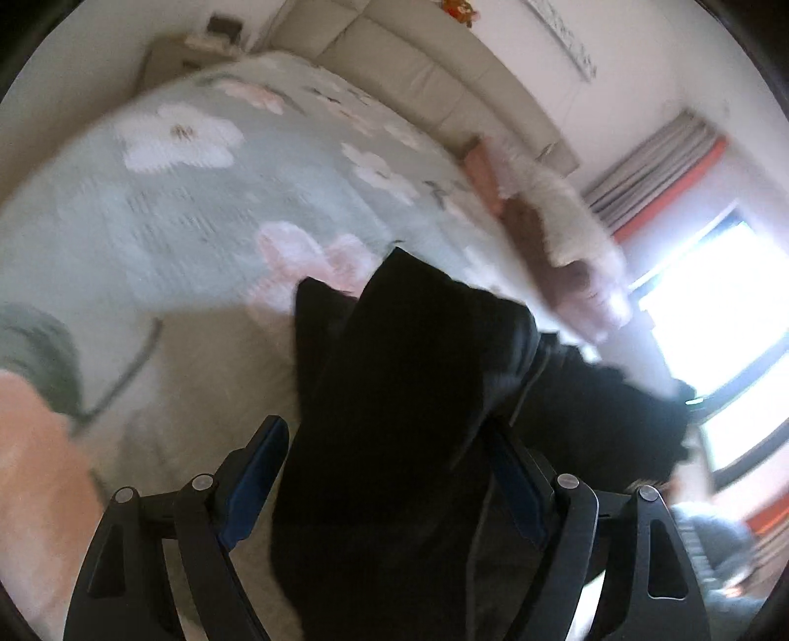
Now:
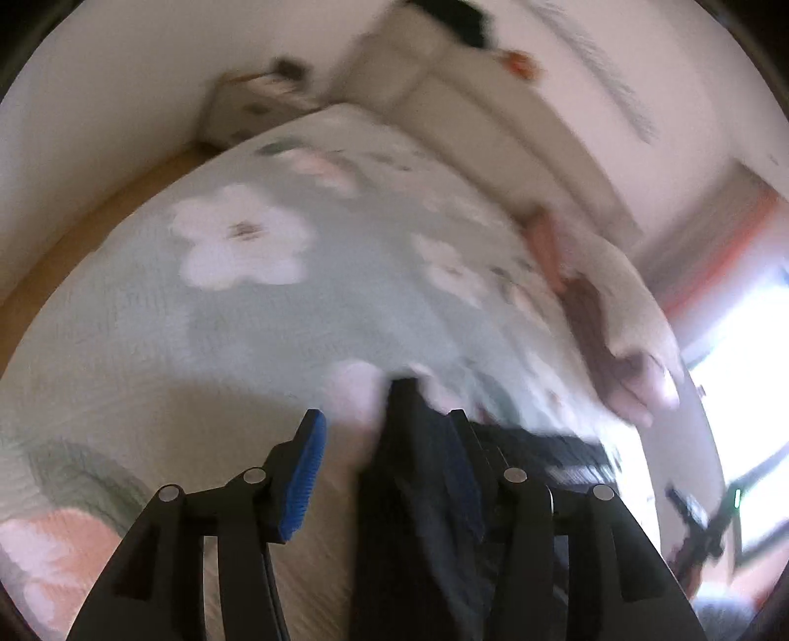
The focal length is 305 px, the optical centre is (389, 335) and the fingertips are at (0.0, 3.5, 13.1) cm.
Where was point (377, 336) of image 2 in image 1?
[306, 207]
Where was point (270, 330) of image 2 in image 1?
[201, 198]
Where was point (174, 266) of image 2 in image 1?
[115, 158]
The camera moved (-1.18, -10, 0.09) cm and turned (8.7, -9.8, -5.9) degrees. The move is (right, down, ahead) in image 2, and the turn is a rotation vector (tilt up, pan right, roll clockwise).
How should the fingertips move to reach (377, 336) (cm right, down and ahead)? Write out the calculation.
Same point in image 1: (306, 207)
Lens distortion: too large to triangulate
Depth by eye: about 34.0 cm
Right of the camera = (x - centre x) * depth / focal length = (377 - 389) * 34.0 / 305 = -1.3 cm
Down from the camera = (y - centre y) * depth / focal length = (336 - 335) * 34.0 / 305 = 0.1 cm
Offset = (right, down, depth) - fingertips = (-1.3, 0.1, 34.0) - (0.0, 3.5, 13.1) = (-1.3, -3.4, 20.9) cm
If I closed now, would that point be between the fingertips? no
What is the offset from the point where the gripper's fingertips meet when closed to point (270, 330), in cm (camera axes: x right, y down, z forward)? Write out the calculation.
Same point in image 1: (201, 198)
Lens distortion: too large to triangulate
Depth by eye: about 25.9 cm
Right of the camera: about -10.6 cm
Down from the camera: about -0.4 cm
Offset = (right, down, depth) - fingertips = (-10.6, -0.4, 25.9) - (0.0, 3.5, 13.1) = (-10.6, -3.9, 12.8) cm
If I closed now, would that point be between the fingertips? no
